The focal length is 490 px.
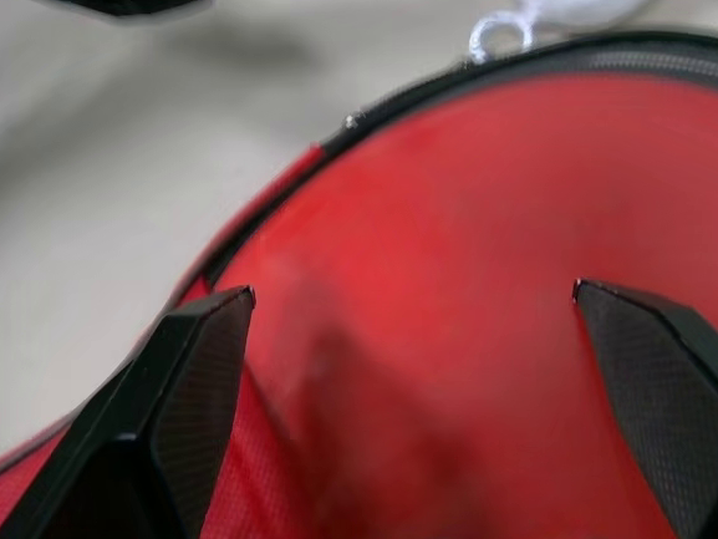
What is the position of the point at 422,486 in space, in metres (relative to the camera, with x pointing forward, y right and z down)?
(0.089, 0.012, 0.039)

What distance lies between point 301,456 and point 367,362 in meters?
0.024

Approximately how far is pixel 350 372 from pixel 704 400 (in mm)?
65

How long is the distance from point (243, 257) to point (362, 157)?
0.151 feet

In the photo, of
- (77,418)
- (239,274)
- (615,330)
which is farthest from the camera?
(239,274)

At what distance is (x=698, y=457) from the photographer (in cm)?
6.5

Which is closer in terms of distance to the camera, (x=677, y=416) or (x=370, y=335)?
(x=677, y=416)

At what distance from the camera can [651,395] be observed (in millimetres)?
76

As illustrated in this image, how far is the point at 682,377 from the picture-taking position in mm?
68

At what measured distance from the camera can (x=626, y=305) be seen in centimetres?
8.4

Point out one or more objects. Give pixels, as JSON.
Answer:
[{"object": "case", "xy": [469, 210]}]

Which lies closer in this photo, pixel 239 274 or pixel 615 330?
pixel 615 330

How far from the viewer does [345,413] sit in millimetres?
104

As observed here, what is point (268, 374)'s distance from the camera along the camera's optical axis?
0.375ft

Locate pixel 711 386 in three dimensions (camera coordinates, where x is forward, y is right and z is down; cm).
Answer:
(6.3, 4.6, 1.5)

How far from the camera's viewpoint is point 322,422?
10.4 centimetres

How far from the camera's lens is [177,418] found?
0.212 feet

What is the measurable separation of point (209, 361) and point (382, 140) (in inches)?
3.74
